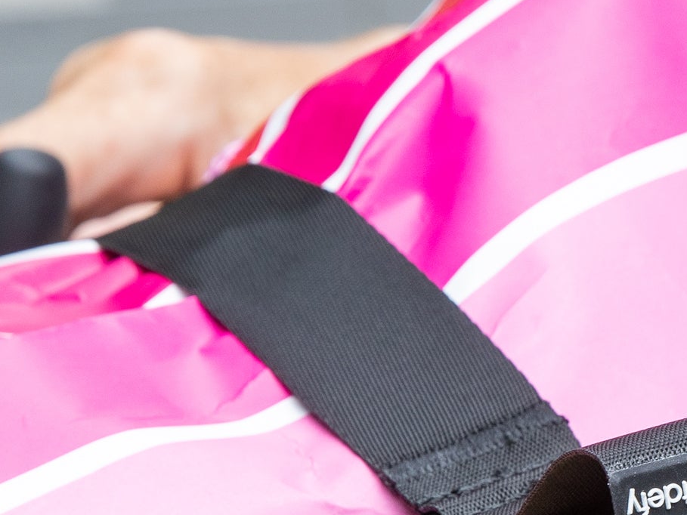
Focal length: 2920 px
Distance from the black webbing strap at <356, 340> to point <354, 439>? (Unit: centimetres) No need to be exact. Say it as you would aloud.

three centimetres

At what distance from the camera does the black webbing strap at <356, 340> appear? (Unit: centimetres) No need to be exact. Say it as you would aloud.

fifty-four centimetres

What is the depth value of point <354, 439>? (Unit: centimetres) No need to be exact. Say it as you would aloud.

fifty-two centimetres

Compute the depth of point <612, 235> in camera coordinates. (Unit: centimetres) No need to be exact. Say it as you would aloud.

fifty-six centimetres

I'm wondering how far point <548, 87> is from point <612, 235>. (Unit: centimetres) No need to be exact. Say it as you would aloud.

four centimetres

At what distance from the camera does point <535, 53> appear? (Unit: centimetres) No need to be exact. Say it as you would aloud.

fifty-eight centimetres

